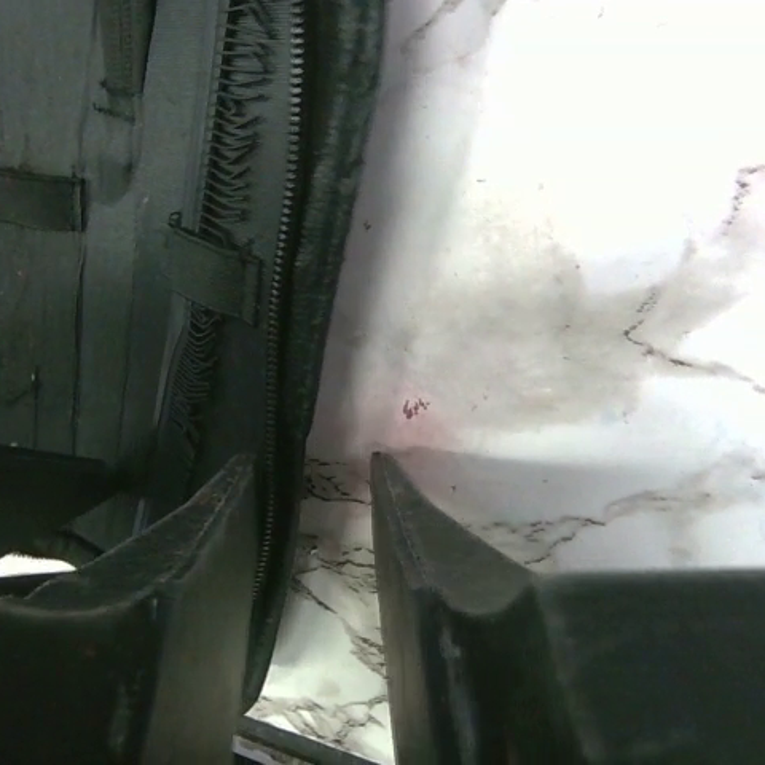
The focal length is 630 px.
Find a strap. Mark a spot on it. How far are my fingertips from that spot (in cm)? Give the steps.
Where the fingertips would meet: at (314, 468), depth ≈ 14.9 cm
Strap: at (47, 203), depth ≈ 18.0 cm
Ahead = object depth - fingertip depth = 18.0 - 14.9 = 3.1 cm
Right of the fingertips ≈ -7.9 cm
Down from the fingertips ≈ -7.3 cm
Distance = sqrt(ahead^2 + right^2 + down^2) = sqrt(3.1^2 + (-7.9)^2 + (-7.3)^2) = 11.2 cm
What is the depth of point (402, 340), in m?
0.150
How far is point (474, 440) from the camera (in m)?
0.145
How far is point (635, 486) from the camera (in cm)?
12.6
